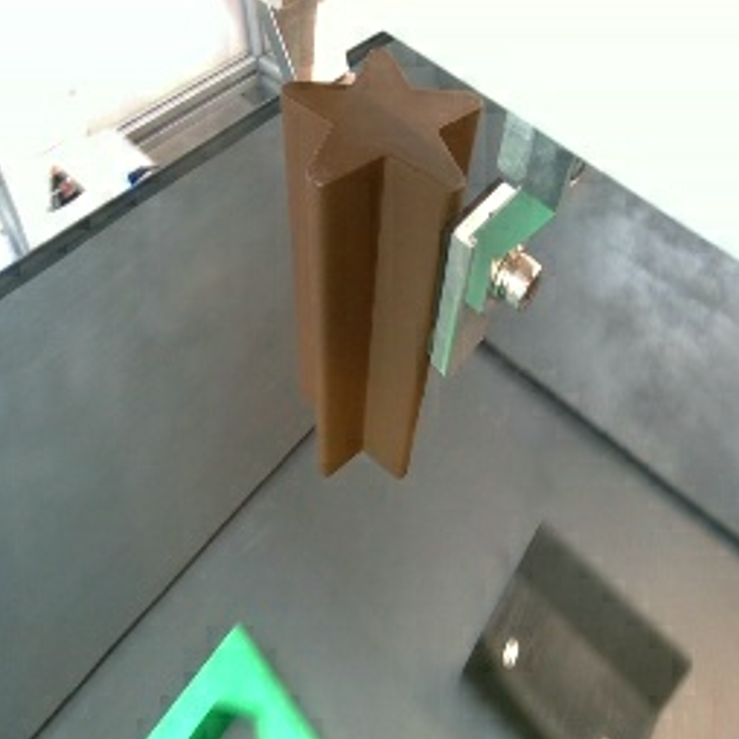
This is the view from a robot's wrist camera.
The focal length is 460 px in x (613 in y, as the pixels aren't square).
In this image, which is closer: the point at x=365, y=146 or the point at x=679, y=292? The point at x=365, y=146
Please identify which of the point at x=36, y=658 and the point at x=283, y=405 is nearest the camera. The point at x=36, y=658
Camera distance of the point at x=423, y=641? 14.3 inches
As seen in the photo, which lies farther from the camera: the point at x=126, y=426 or the point at x=210, y=120? The point at x=210, y=120
